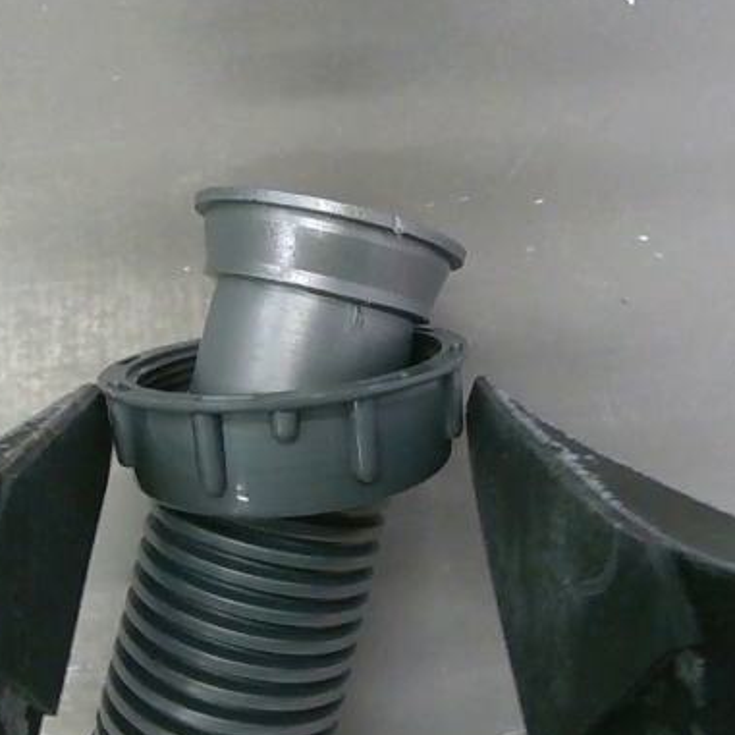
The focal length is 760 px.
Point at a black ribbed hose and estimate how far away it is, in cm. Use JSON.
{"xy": [240, 626], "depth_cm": 12.2}
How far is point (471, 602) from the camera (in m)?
0.18
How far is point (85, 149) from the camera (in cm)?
18.2
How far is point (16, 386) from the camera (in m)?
0.17
